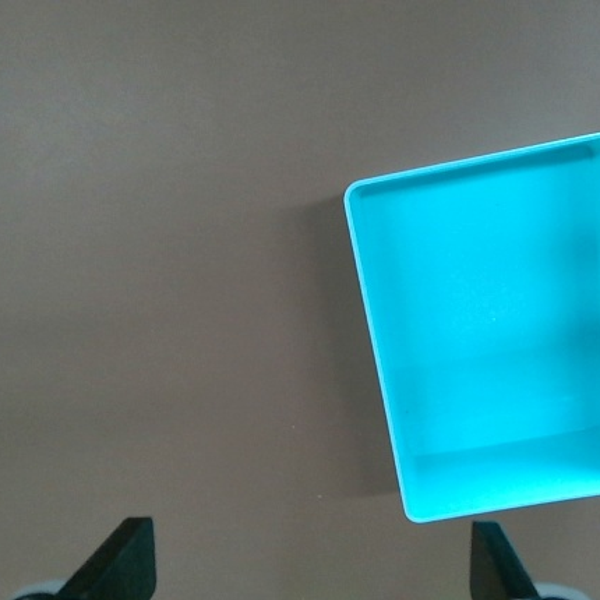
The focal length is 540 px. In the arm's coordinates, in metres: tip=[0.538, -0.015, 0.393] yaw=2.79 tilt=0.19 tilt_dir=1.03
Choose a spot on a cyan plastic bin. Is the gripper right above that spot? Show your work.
Cyan plastic bin: at (510, 264)
Where the gripper would land: (351, 279)
Gap right in the image ≈ 0.157 m
Gap up in the image ≈ 0.014 m
Image right, in the arm's axes = (cos(yaw), sin(yaw)) = (cos(2.79), sin(2.79)) = (-0.939, 0.344)
Image up, in the arm's axes = (-sin(yaw), cos(yaw)) = (-0.344, -0.939)
Move = gap right × image right + gap up × image up = 0.157 × (-0.939, 0.344) + 0.014 × (-0.344, -0.939) = (-0.152, 0.041) m
Goal = tip + move = (0.538, -0.015) + (-0.152, 0.041) = (0.386, 0.026) m
Distance to move = √((-0.152)² + 0.041²) = 0.157 m
Lined up (within 0.02 m)? 0.157 ≥ 0.02, so no
